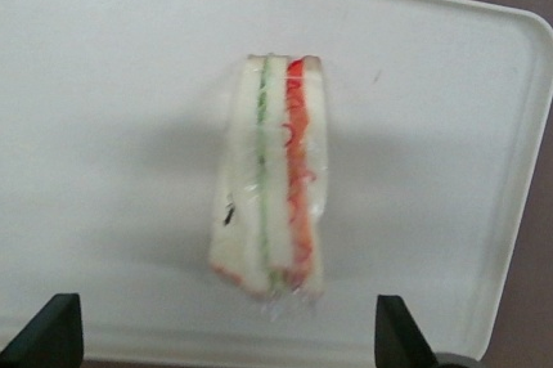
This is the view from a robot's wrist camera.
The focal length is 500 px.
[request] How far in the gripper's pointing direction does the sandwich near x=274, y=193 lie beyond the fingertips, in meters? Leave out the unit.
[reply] 0.123
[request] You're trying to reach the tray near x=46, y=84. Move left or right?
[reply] left
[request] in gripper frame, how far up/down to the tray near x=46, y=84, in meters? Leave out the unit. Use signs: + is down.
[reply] -0.063
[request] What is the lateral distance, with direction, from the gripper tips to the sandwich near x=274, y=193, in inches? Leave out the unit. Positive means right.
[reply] +0.6
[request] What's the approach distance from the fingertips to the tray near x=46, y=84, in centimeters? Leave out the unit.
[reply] 15.0
